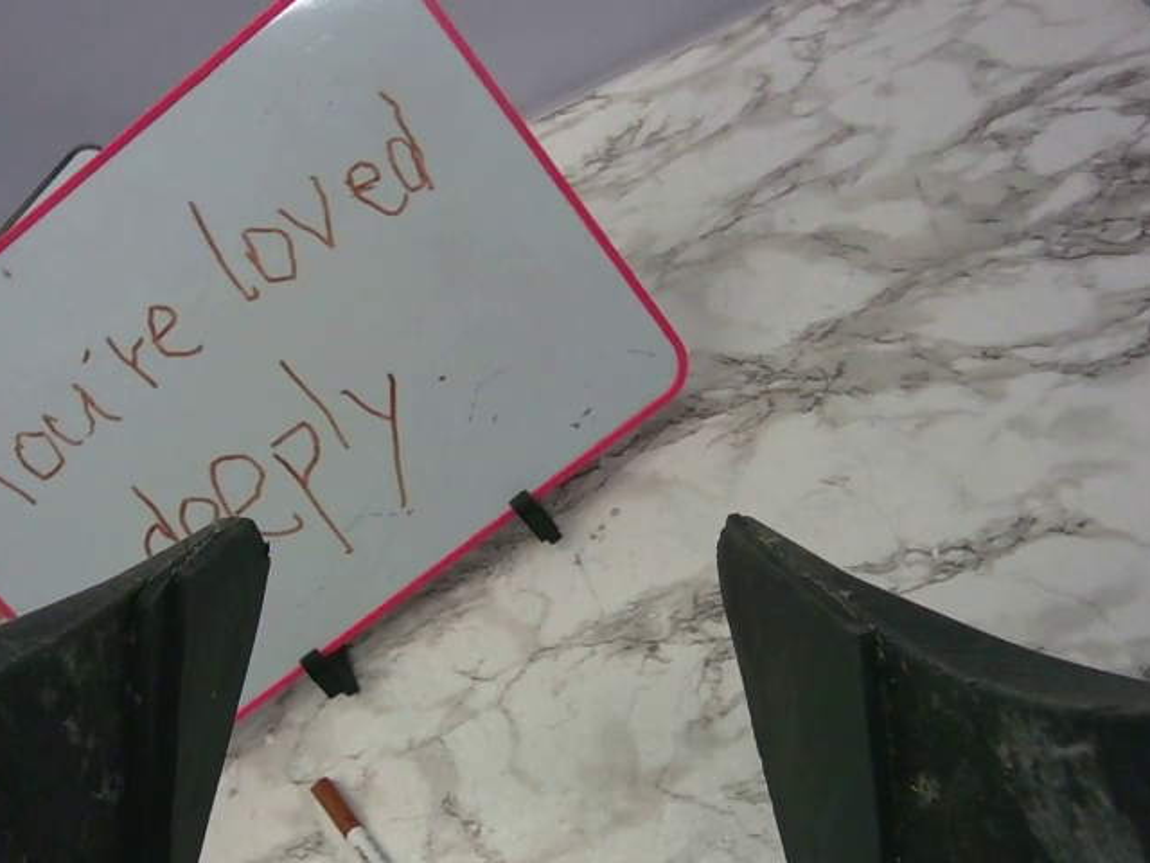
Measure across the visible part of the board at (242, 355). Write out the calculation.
Real span ≈ 30.4 cm
Edges: (83, 153), (423, 585)
Span in the image = √((423 - 83)² + (585 - 153)²) = 550 px
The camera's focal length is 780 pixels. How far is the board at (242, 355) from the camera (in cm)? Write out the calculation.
Depth = focal length · real span / span in the image = 780 · 30.4 / 550 = 43.1 cm
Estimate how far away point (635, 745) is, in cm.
38.6
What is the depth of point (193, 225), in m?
0.424
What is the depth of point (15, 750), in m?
0.072
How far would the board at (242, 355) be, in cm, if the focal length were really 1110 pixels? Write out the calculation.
Depth = focal length · real span / span in the image = 1110 · 30.4 / 550 = 61.4 cm
